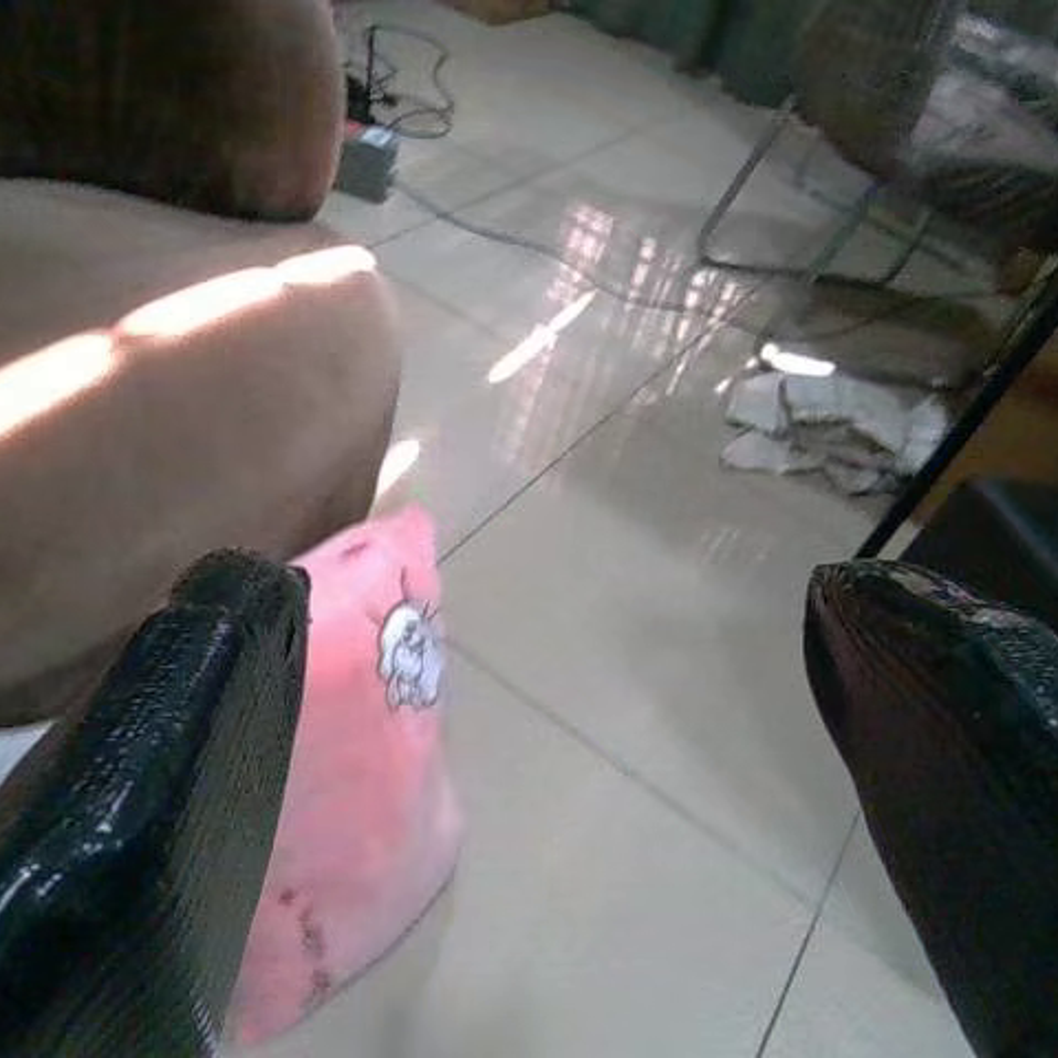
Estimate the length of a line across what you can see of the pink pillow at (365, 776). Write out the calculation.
Real size ≈ 39.3 cm
Edges: (334, 992), (405, 513)
Size in the image = √((405 − 334)² + (992 − 513)²) = 484 px
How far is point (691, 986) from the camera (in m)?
0.85
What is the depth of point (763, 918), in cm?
91.0
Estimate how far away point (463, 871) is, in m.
0.87
